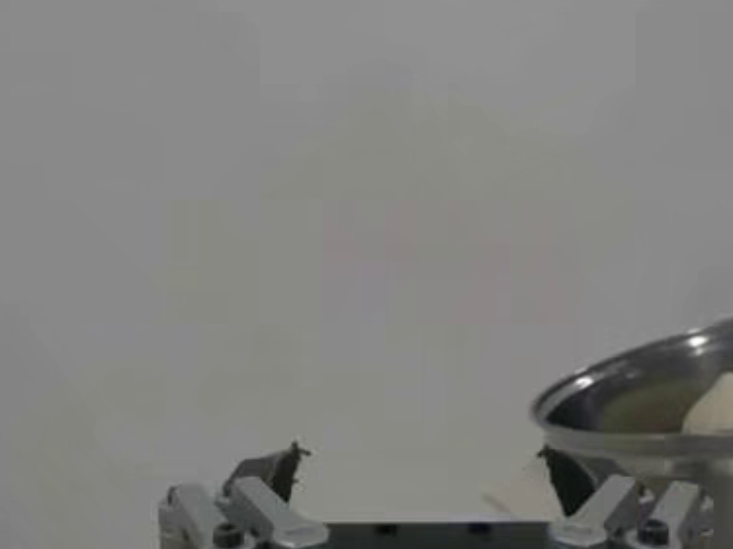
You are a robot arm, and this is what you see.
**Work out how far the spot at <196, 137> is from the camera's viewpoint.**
about 0.678 m

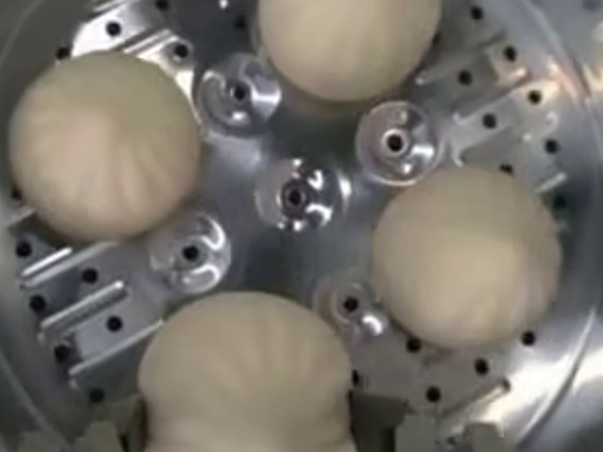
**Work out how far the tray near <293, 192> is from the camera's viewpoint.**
about 0.310 m

